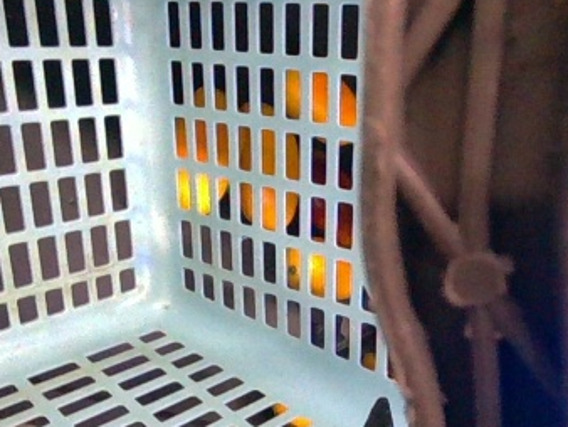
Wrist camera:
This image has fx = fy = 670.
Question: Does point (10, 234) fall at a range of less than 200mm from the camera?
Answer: no

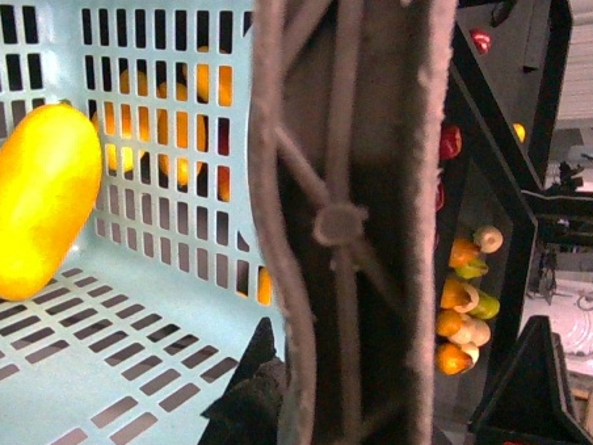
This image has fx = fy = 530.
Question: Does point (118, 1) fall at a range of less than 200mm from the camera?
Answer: no

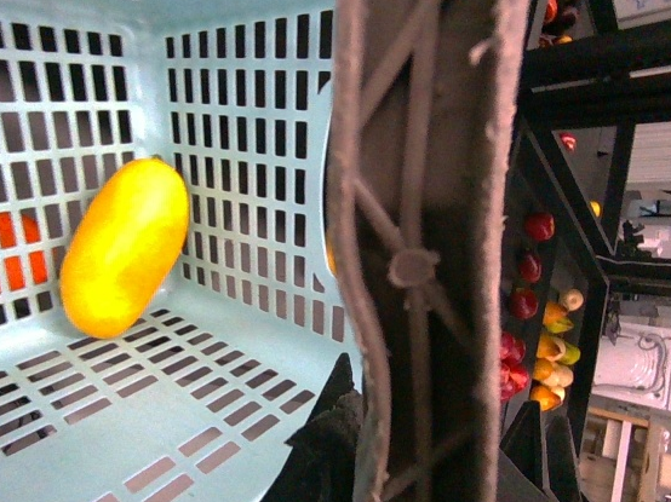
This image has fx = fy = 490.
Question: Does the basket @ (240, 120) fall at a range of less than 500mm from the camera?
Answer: yes

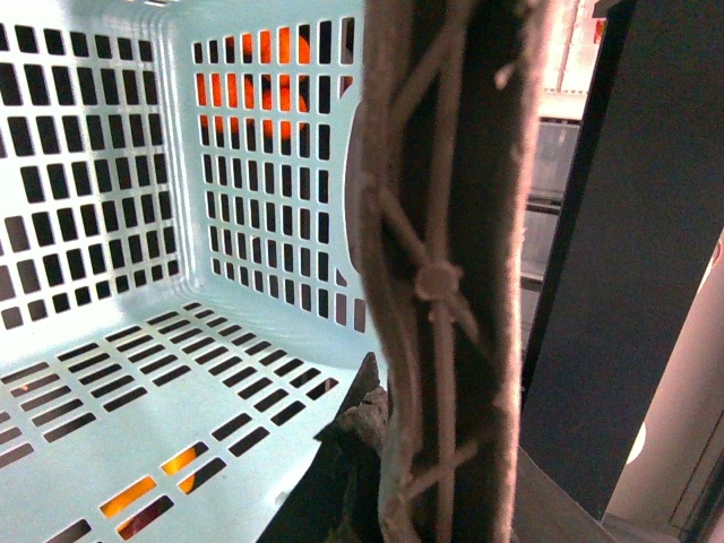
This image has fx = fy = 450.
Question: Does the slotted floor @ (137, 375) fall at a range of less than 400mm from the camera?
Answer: yes

